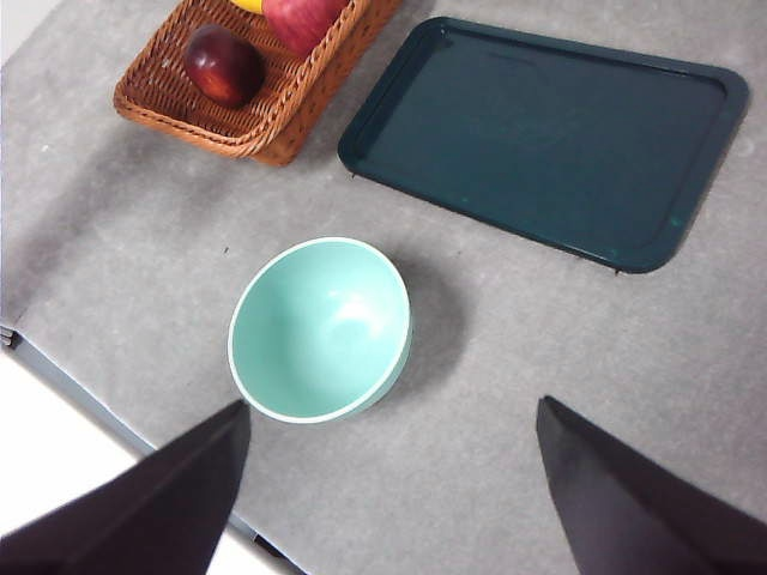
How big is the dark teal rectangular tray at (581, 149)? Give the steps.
True size: about 26.8 cm
Edge pixels: (388, 68), (707, 182)
Apparent size = sqrt((707 - 388)^2 + (182 - 68)^2) = 339 px
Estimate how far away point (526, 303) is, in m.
0.35
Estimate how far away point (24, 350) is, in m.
0.47
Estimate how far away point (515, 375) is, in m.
0.34
